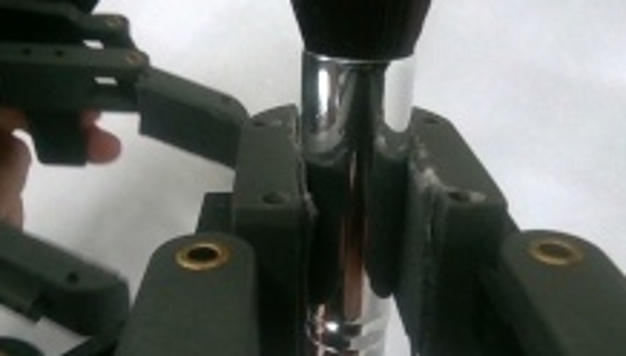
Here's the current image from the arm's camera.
> Which would the camera see as farther away: the chrome ferrule at pixel x=351, y=142 or the surface at x=104, y=58? Return JSON.
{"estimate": "surface at x=104, y=58"}
> Does the camera see the surface at x=328, y=144 at a greater distance than the surface at x=153, y=38? Return JSON.
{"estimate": false}
> Measure the straight-line distance from the chrome ferrule at pixel x=351, y=142 to the surface at x=320, y=70. [inches] Return JSON.
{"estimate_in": 0.4}
> Looking at this photo, what's the depth of the surface at x=159, y=12, in inches? Return JSON.
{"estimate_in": 15.6}
> If I'm looking through this camera, how far away is the surface at x=291, y=291, in inches? Return JSON.
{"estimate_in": 3.2}
> What's the distance between the surface at x=159, y=12 and the surface at x=374, y=322, in inches? Return JSON.
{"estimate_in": 13.5}
> Range to the surface at x=320, y=70, in inches? Return JSON.
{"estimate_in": 3.4}
> Tell me how far into the scene the surface at x=374, y=322 sits, measured from the camera. [inches] Return JSON.
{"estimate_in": 3.9}
